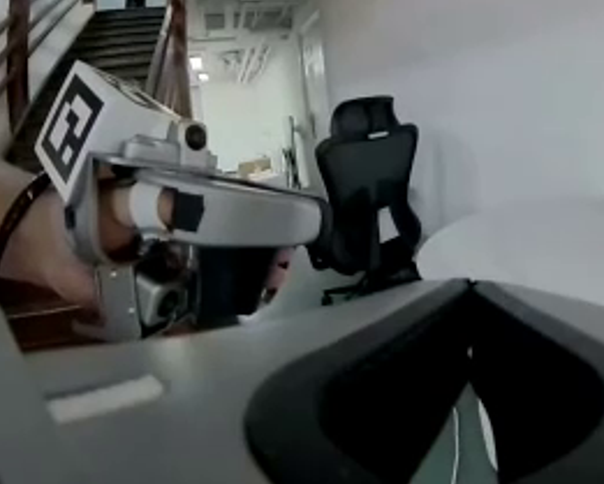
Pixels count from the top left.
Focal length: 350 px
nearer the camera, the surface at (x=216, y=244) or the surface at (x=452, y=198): The surface at (x=216, y=244)
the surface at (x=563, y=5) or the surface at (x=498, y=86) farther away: The surface at (x=498, y=86)
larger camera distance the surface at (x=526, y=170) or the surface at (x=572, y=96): The surface at (x=526, y=170)
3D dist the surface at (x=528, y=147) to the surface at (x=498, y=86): 10.9 inches
